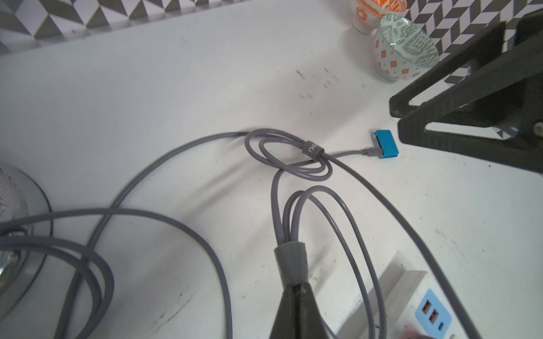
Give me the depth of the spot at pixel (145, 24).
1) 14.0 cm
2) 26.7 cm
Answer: 2
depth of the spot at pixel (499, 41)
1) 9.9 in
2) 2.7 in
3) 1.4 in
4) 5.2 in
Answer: 4
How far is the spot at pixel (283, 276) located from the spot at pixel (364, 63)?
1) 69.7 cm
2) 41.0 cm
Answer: 2
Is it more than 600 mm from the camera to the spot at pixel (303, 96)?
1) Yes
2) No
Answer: 2
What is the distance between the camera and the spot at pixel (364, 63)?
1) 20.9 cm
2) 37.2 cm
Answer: 2
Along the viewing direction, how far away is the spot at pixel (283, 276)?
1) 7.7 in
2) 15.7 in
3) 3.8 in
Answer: 3
